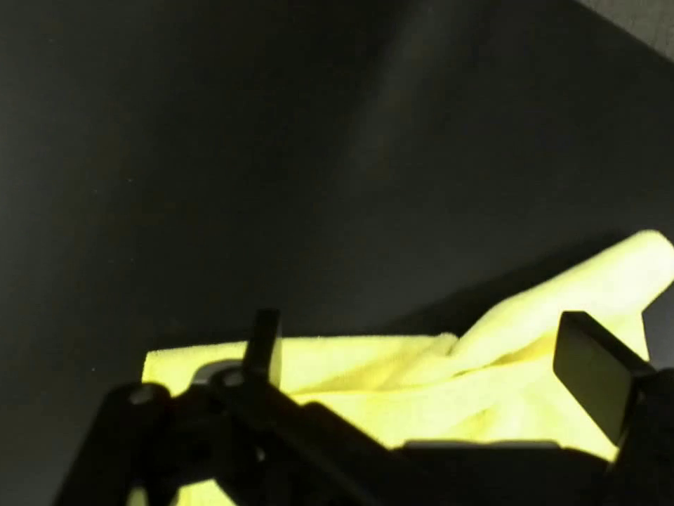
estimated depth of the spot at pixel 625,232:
37.7 cm.
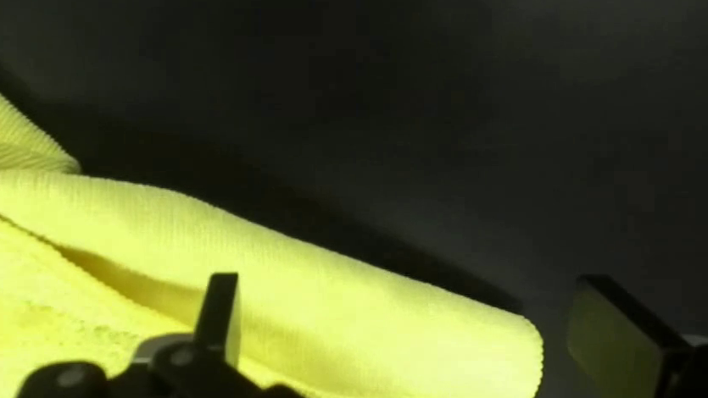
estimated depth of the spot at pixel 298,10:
21.4 cm.
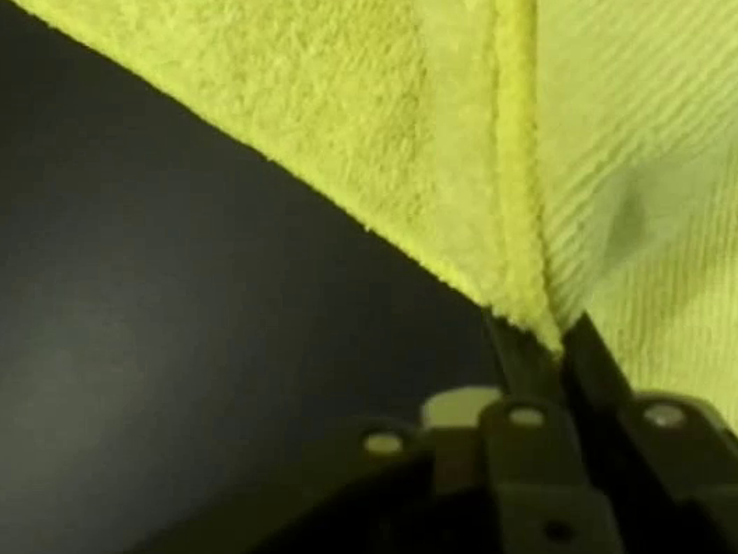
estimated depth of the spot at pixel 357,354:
24.2 cm.
